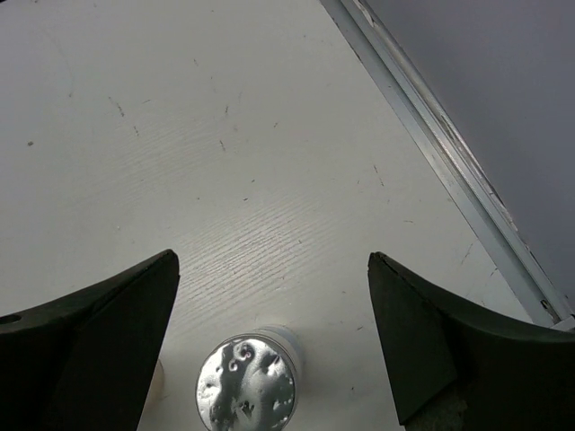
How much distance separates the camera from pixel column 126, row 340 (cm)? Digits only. 10
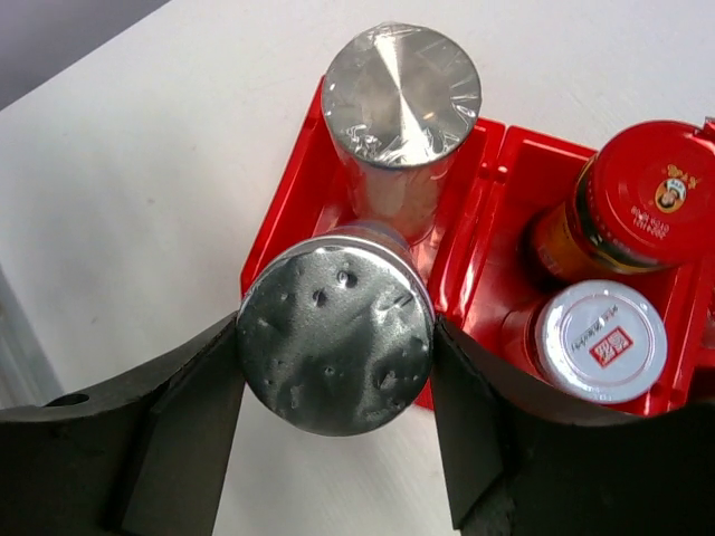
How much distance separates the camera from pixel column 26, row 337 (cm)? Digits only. 34
